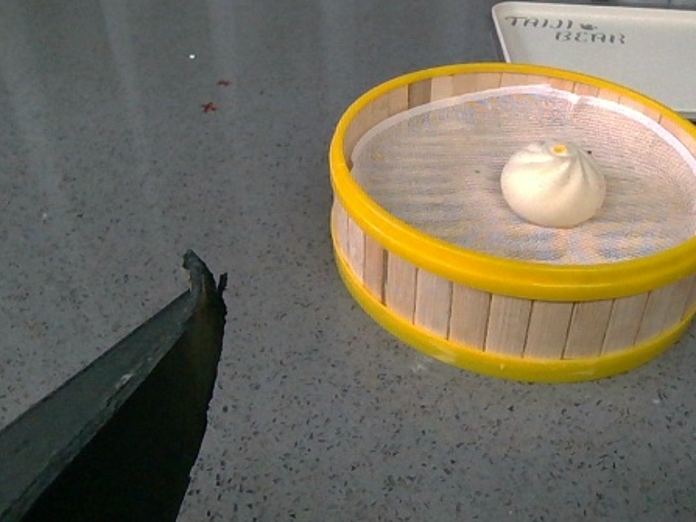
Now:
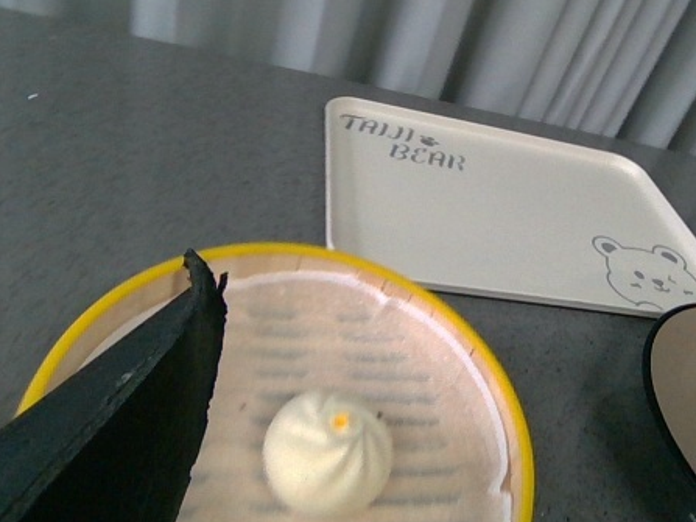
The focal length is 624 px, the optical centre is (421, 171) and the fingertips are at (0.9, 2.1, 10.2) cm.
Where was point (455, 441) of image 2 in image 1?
[656, 186]
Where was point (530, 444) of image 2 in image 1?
out of view
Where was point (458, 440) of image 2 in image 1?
[659, 185]
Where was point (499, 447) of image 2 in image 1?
out of view
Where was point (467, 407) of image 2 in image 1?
[663, 163]
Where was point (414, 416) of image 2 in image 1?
[618, 174]
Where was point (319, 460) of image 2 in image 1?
[548, 172]
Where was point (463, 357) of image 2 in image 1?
[652, 127]
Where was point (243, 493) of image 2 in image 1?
[492, 213]
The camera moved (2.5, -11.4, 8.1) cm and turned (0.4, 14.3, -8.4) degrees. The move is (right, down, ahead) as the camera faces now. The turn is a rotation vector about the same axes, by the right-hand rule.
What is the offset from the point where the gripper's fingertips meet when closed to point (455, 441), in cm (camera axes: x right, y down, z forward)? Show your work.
In image 1: (656, 186)
Lens distortion: small
Corrected for the turn = (656, 186) rotated by (-0.4, -14.3, 8.4) degrees = (486, 211)
Shift in y = 211 - 441 = -230 px
Pixels from centre = 211 - 171 = 40 px
Depth = (focal length × move down - pixels from centre × move ahead) / shift = (624 × (-11.4) - 40 × 8.1) / (-230) = (-7113.6 - 324) / (-230) = -7437.6 / (-230) = 32.3 cm
Right of the camera = (x - centre x) × depth / focal length = (455 - 421) × 32.3 / 624 = 1.8 cm
Down from the camera = (y - centre y) × depth / focal length = (441 - 171) × 32.3 / 624 = 14.0 cm
From the fingertips = (right, down, depth) - fingertips = (1.8, 14.0, 32.3) - (0.9, 2.1, 10.2) = (0.9, 11.9, 22.1) cm
Between the fingers? no
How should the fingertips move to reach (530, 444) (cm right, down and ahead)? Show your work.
In image 1: out of view, so can't triangulate
Depth by eye ≈ 28.7 cm
Right of the camera ≈ 5.1 cm
Down from the camera ≈ 12.7 cm
From the fingertips = (right, down, depth) - fingertips = (5.1, 12.7, 28.7) - (0.9, 2.1, 10.2) = (4.2, 10.6, 18.5) cm
Between the fingers? no
